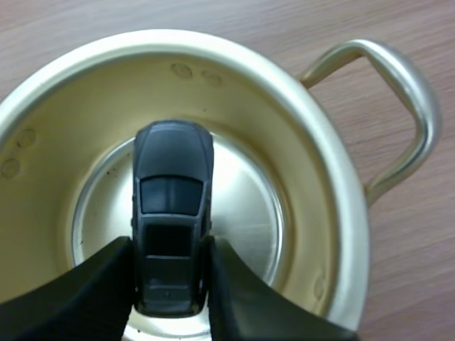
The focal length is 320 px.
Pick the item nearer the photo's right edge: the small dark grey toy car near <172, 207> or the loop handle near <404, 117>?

The loop handle.

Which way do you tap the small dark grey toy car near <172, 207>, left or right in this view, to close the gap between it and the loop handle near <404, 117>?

Right.

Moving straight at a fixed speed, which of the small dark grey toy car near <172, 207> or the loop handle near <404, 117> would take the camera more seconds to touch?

The loop handle.

